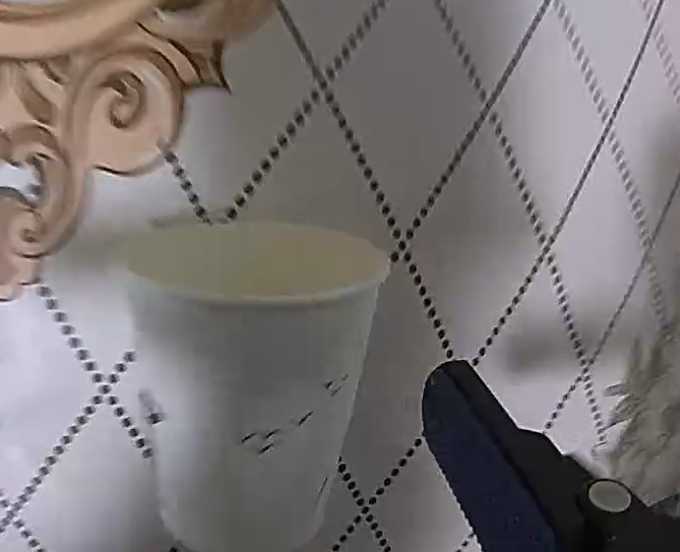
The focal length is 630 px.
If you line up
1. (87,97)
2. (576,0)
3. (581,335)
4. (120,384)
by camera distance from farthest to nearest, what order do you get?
(581,335) > (576,0) > (120,384) > (87,97)

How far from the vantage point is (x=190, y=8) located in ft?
0.606

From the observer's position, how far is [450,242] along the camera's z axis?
0.233 m

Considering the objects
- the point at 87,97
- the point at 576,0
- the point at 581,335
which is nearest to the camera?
the point at 87,97

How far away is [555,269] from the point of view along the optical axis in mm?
254

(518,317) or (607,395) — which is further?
(607,395)

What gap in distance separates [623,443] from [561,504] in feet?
0.820

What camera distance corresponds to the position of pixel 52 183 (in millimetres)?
179

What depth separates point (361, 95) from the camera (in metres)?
0.211

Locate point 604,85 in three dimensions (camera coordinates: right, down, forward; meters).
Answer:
(0.120, -0.078, 0.250)

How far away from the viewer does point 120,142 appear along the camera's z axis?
184mm

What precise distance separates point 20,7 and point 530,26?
192mm

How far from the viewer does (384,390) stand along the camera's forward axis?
0.234 meters

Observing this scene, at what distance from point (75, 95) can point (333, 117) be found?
3.42 inches

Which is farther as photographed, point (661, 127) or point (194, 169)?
point (661, 127)

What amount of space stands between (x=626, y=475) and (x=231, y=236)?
0.251 m

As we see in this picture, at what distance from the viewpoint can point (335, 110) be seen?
0.683 ft

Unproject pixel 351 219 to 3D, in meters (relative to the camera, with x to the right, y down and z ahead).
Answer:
(0.004, -0.020, 0.217)

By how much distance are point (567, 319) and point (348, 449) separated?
0.109 m

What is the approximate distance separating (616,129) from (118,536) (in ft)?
0.863

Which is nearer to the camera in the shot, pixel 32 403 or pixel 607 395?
pixel 32 403

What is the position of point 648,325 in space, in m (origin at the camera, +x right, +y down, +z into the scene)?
(0.155, 0.028, 0.284)

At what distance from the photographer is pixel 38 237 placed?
0.180 m
